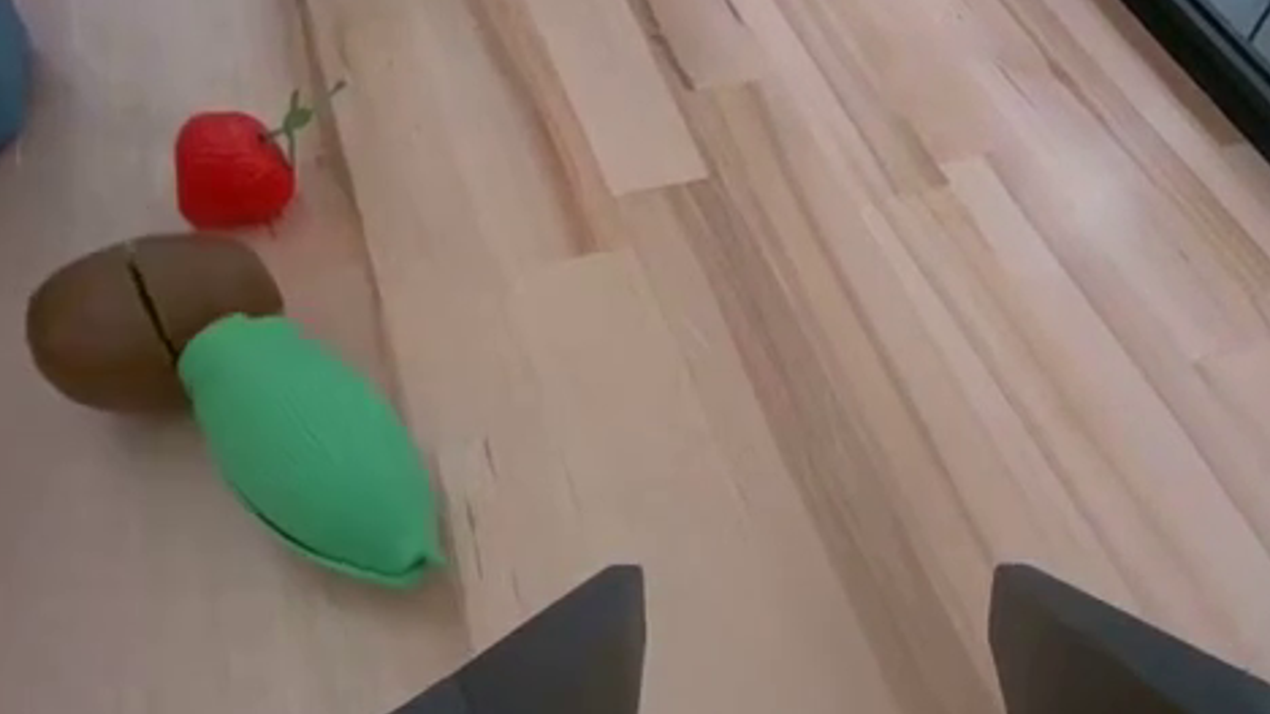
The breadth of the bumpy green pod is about 5 centimeters.
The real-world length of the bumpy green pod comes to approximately 9 centimeters.
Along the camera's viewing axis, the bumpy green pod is 24 centimeters out.
